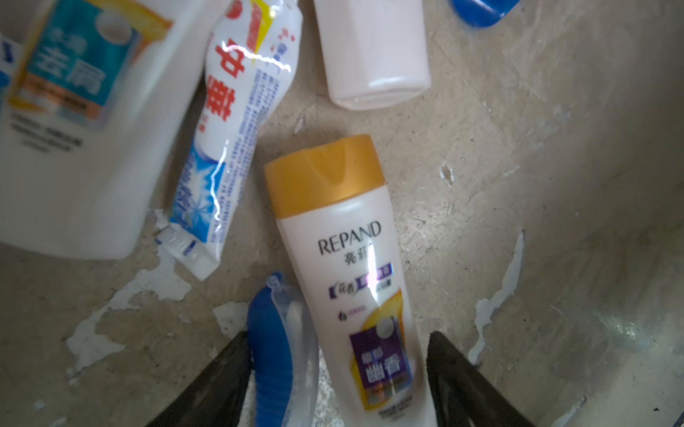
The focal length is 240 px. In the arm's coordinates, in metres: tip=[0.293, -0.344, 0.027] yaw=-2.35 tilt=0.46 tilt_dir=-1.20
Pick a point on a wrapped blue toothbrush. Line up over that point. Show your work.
Wrapped blue toothbrush: pixel (268, 351)
Spot straight below the gripper: (340, 346)
Error right in the picture ≈ -0.027 m
Error up in the picture ≈ 0.004 m
Picture right, in the arm's axes = (cos(yaw), sin(yaw)) = (cos(-2.35), sin(-2.35)) = (-0.703, -0.711)
Picture up, in the arm's axes = (-sin(yaw), cos(yaw)) = (0.711, -0.703)
Move = error right · picture right + error up · picture up = -0.027 · (-0.703, -0.711) + 0.004 · (0.711, -0.703) = (0.022, 0.016) m
New position = tip + move = (0.293, -0.344) + (0.022, 0.016) = (0.315, -0.328) m
Length of the move = √(0.022² + 0.016²) = 0.027 m
Lined up to begin with (within 0.02 m)? 0.027 ≥ 0.02, so no
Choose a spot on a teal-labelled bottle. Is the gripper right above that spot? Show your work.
Teal-labelled bottle: pixel (74, 177)
Spot straight below the gripper: (340, 346)
Error right in the picture ≈ -0.073 m
Error up in the picture ≈ 0.061 m
Picture right, in the arm's axes = (cos(yaw), sin(yaw)) = (cos(-2.35), sin(-2.35)) = (-0.703, -0.711)
Picture up, in the arm's axes = (-sin(yaw), cos(yaw)) = (0.711, -0.703)
Move = error right · picture right + error up · picture up = -0.073 · (-0.703, -0.711) + 0.061 · (0.711, -0.703) = (0.095, 0.009) m
New position = tip + move = (0.293, -0.344) + (0.095, 0.009) = (0.388, -0.335) m
Length of the move = √(0.095² + 0.009²) = 0.095 m
Lined up (within 0.02 m)? 0.095 ≥ 0.02, so no
